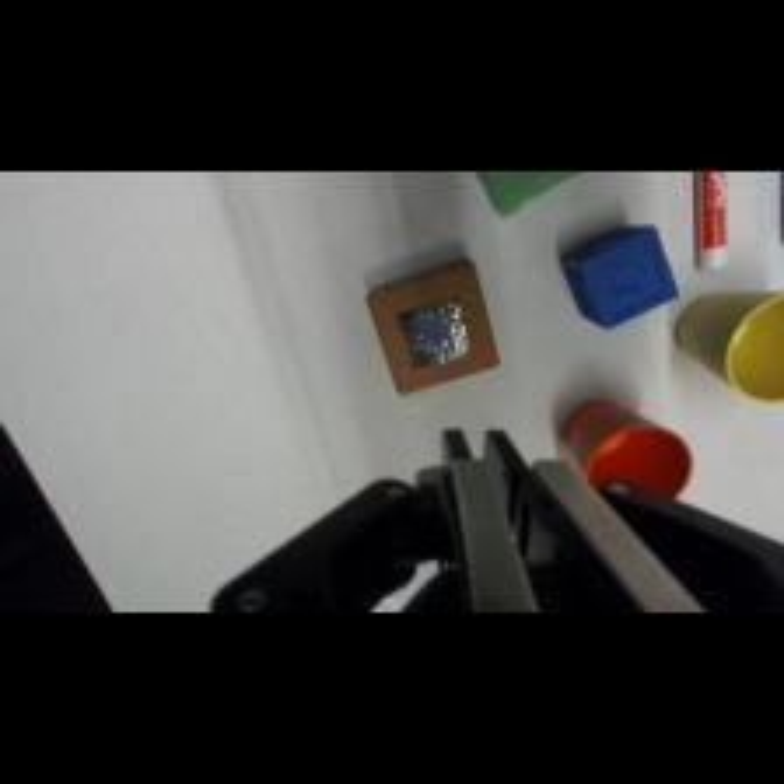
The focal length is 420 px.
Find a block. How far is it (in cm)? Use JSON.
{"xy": [621, 274], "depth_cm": 31.6}
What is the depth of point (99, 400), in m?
0.420
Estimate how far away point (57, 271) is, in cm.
38.0
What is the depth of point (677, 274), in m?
0.360
